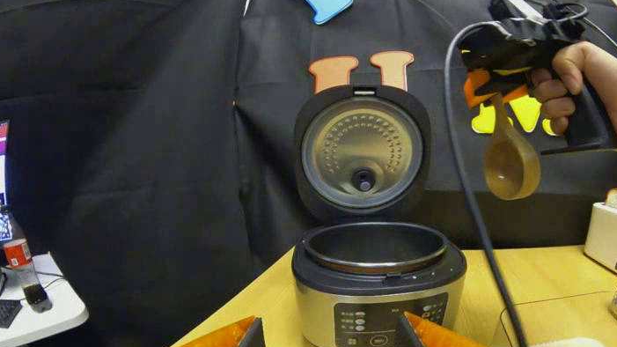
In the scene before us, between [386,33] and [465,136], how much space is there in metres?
0.416

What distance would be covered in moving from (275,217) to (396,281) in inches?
26.03

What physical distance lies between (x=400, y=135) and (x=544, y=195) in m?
0.472

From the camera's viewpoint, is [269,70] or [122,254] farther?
[269,70]

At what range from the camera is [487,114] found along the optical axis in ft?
1.878

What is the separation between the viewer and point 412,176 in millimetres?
408

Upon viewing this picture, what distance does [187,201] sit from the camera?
78.1 cm

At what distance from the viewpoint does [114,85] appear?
64.9 cm

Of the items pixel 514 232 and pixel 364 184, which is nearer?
pixel 364 184

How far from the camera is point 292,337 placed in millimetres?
313

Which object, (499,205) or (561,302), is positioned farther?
(499,205)

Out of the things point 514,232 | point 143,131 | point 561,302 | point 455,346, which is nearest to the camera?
point 455,346

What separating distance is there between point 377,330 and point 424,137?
301 mm

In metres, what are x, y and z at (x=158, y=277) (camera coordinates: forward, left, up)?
(0.703, 0.465, -0.338)

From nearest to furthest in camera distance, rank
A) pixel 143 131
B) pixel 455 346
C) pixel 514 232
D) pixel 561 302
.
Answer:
pixel 455 346 → pixel 561 302 → pixel 514 232 → pixel 143 131

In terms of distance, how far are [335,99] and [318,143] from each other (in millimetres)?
80

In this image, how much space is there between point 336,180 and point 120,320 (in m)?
0.819

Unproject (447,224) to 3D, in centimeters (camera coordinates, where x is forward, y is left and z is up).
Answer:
(64.2, -35.7, -14.2)

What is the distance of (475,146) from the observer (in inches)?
23.31

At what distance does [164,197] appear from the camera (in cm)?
74.2

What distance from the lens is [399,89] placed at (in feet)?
1.185

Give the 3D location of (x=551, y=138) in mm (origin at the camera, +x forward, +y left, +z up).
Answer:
(483, -580, 120)

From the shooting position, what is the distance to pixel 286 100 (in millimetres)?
826
